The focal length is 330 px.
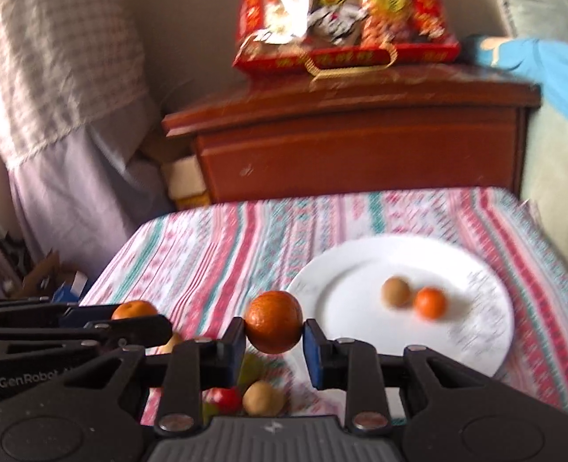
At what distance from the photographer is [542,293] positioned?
9.22 inches

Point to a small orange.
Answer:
[429, 302]

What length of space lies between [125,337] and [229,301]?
184 millimetres

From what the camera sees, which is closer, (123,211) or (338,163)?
(338,163)

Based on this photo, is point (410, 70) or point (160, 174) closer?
point (410, 70)

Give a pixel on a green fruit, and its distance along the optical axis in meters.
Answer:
[253, 369], 0.235 meters

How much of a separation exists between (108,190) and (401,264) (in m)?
0.515

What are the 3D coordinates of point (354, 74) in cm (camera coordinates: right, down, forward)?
(9.8, -21.4, 40.7)

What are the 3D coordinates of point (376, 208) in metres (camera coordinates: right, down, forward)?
(0.118, -0.030, 0.410)

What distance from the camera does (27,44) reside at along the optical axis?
380 mm

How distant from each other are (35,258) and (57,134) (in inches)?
12.39

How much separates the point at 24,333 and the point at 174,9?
83.8 cm

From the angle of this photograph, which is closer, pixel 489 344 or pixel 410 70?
pixel 489 344

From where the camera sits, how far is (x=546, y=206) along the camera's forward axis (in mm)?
313

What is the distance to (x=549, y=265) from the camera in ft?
0.839

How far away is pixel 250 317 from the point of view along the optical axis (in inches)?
5.43

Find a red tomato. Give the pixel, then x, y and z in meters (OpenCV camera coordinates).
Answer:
(226, 398), at (-0.042, 0.123, 0.218)

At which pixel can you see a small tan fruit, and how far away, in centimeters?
(395, 291), 26.4 centimeters

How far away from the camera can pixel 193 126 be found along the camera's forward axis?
0.402m

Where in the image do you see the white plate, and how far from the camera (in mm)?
(475, 339), 221 mm

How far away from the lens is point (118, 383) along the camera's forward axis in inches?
2.52

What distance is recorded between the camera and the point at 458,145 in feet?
1.195
